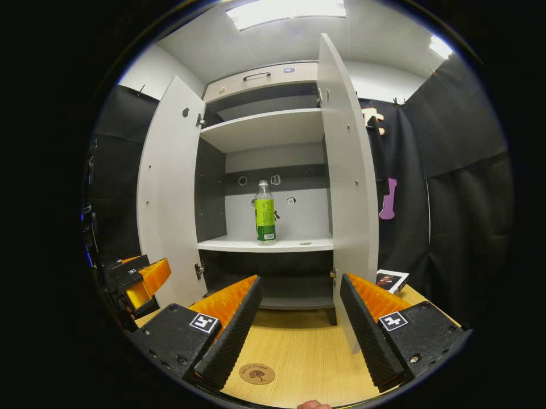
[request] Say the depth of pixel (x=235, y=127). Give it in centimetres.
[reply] 54.7 centimetres.
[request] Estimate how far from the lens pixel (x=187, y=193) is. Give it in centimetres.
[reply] 53.0 centimetres.
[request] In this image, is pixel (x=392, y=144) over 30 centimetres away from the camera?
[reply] Yes.
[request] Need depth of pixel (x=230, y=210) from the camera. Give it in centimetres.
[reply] 79.7 centimetres.
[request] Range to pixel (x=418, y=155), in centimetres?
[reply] 77.6 centimetres.
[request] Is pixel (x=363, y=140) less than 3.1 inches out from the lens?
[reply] No.
